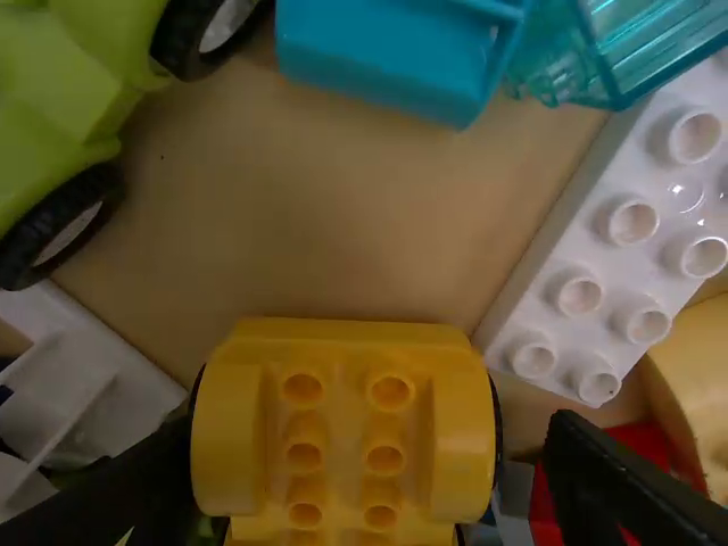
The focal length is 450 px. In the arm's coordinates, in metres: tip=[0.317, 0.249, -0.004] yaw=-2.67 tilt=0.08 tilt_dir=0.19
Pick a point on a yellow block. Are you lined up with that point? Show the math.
Yellow block: pixel (344, 375)
Going straight down, the gripper lands at: (376, 438)
Error right in the picture ≈ -0.005 m
Error up in the picture ≈ 0.022 m
Picture right, in the arm's axes = (cos(yaw), sin(yaw)) = (cos(-2.67), sin(-2.67)) = (-0.891, -0.454)
Picture up, in the arm's axes = (-sin(yaw), cos(yaw)) = (0.454, -0.891)
Move = error right × picture right + error up × picture up = -0.005 × (-0.891, -0.454) + 0.022 × (0.454, -0.891) = (0.014, -0.017) m
Goal = tip + move = (0.317, 0.249) + (0.014, -0.017) = (0.331, 0.232) m
Distance to move = √(0.014² + (-0.017)²) = 0.022 m
Lined up (within 0.02 m)? 0.022 ≥ 0.02, so no
